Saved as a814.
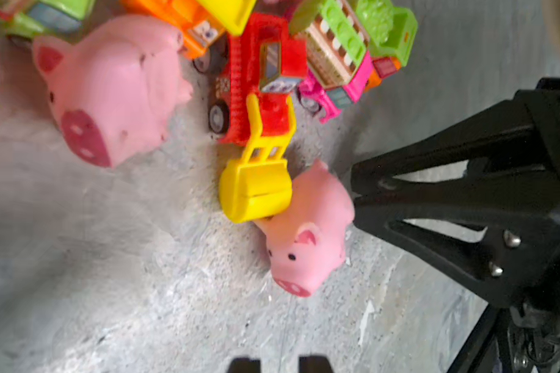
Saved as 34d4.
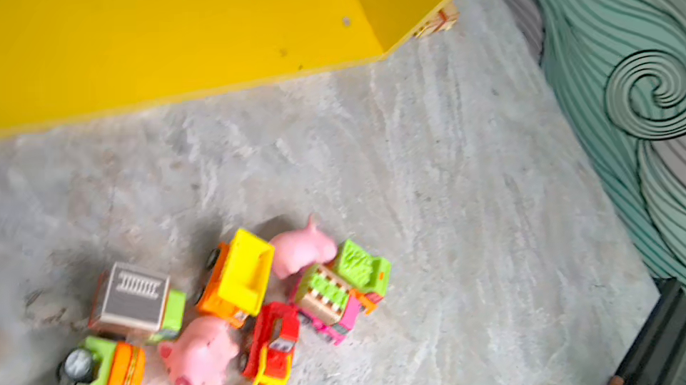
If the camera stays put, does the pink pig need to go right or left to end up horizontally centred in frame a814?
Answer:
right
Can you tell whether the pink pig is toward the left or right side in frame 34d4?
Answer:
left
